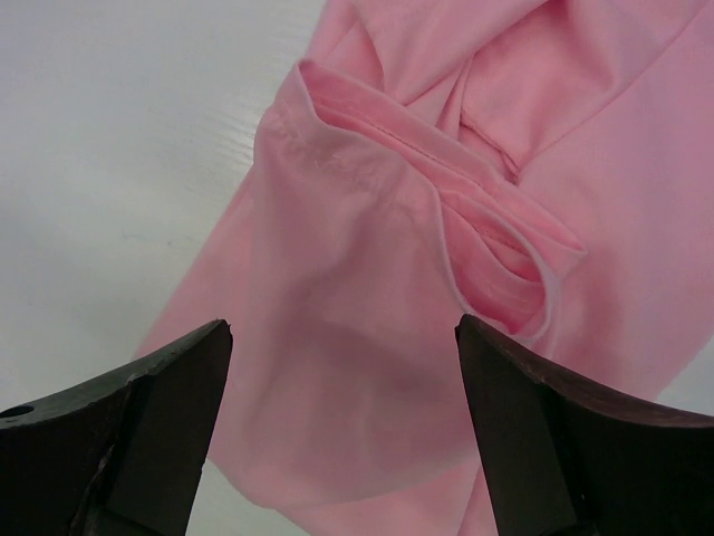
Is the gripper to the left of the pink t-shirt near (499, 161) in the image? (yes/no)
Yes.
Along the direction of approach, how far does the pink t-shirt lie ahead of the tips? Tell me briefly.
Estimated 75 millimetres.
